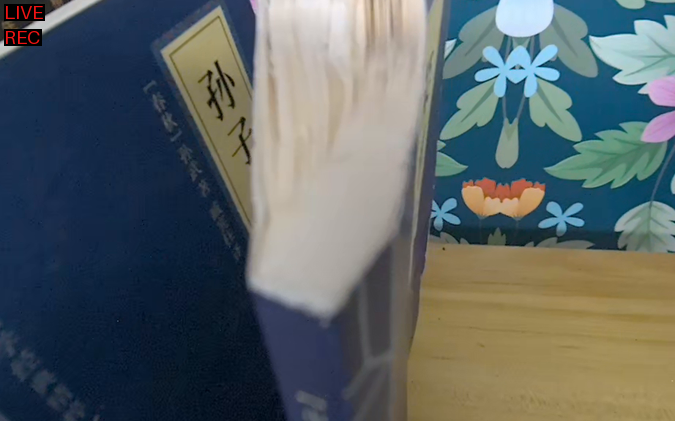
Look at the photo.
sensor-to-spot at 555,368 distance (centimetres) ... 23.4
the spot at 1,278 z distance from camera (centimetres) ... 9.0
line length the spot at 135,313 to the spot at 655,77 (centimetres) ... 33.3
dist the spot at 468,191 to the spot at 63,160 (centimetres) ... 32.8
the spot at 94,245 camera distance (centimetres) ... 11.0
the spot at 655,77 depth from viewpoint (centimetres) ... 31.1
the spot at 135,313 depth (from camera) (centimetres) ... 12.0
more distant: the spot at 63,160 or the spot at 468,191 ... spot at 468,191
